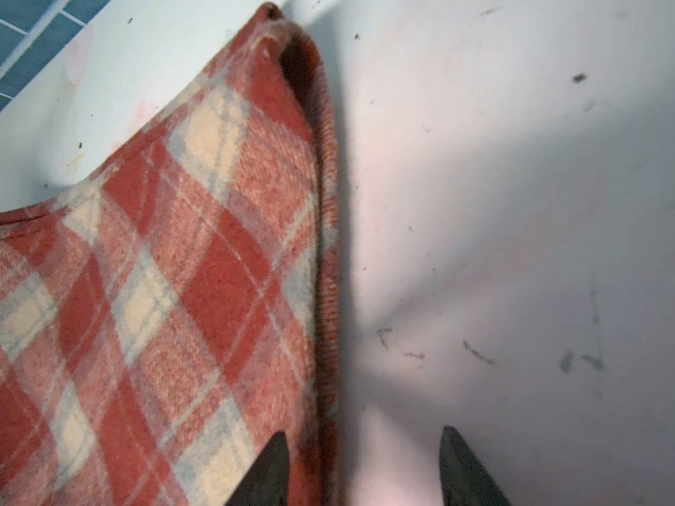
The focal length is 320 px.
In terms of distance to the camera, between the spot at x=277, y=160 and the spot at x=562, y=347 the larger belongs to the spot at x=277, y=160.
In terms of distance to the camera, between the spot at x=107, y=489 and the spot at x=560, y=47 the larger belongs to the spot at x=107, y=489.
In terms of distance to the camera, between the spot at x=649, y=127 and the spot at x=296, y=469 the larger belongs to the spot at x=296, y=469.
